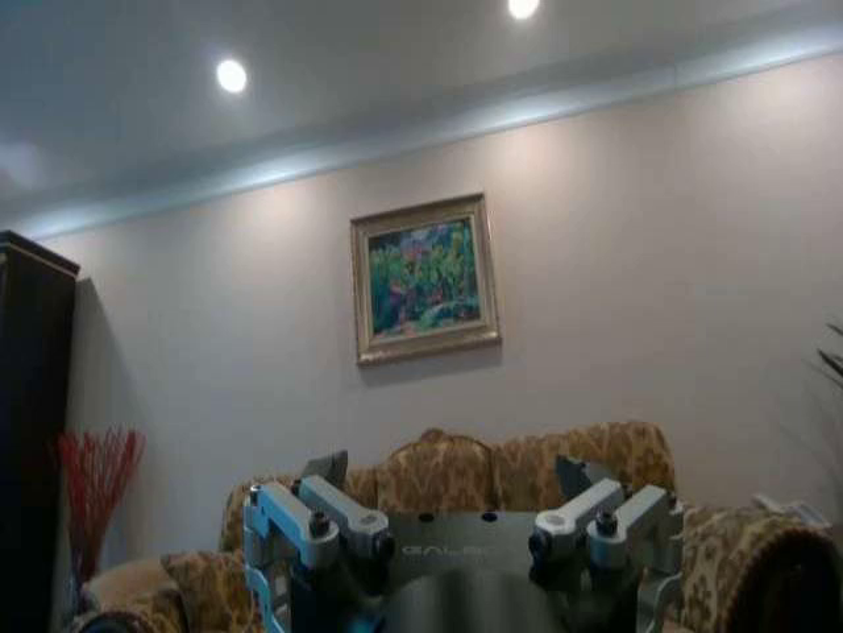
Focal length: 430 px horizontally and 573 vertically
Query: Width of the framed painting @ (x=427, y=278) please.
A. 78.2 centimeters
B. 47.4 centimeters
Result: A.
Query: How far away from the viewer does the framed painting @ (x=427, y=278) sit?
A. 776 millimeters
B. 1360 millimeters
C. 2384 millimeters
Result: C.
